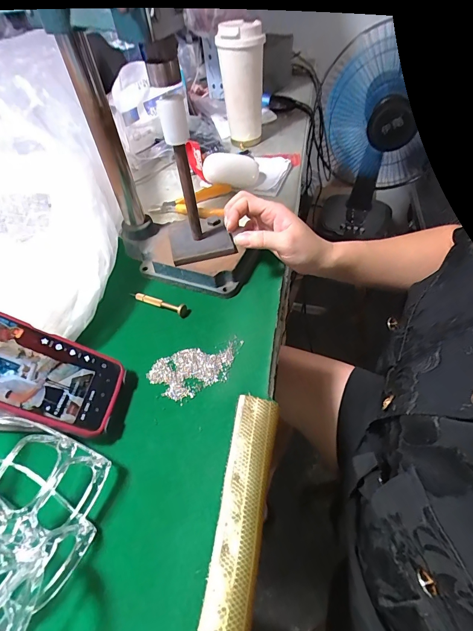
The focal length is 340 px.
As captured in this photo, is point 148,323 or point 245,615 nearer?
point 245,615

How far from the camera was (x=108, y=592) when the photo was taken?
257 mm

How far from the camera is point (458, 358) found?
22.8 cm

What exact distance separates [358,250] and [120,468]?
35.3 centimetres

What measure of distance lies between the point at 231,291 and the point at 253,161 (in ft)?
1.005

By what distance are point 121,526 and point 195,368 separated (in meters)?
0.157

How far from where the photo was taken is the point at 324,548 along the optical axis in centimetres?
88.9

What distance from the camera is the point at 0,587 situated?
242mm

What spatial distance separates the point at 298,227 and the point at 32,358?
29.9cm

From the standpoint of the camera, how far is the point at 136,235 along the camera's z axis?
48.5cm

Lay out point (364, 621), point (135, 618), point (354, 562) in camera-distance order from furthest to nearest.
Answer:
point (354, 562), point (364, 621), point (135, 618)

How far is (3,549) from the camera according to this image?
24.9cm

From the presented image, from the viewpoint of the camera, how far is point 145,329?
0.424 metres

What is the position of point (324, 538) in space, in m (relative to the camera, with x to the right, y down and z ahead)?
(0.231, 0.582, 0.894)

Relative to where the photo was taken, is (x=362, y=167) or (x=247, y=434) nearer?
(x=247, y=434)

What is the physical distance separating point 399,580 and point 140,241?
1.642ft

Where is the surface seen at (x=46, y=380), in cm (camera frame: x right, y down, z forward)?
(-17.3, 5.9, 31.0)

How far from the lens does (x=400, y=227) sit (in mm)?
1268

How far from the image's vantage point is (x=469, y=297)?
0.807ft

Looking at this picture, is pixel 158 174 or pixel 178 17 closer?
pixel 178 17

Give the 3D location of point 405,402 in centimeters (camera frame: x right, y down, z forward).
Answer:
(11.8, 6.1, 24.0)

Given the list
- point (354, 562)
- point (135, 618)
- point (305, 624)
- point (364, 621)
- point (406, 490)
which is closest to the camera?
point (406, 490)

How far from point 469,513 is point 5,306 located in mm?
700
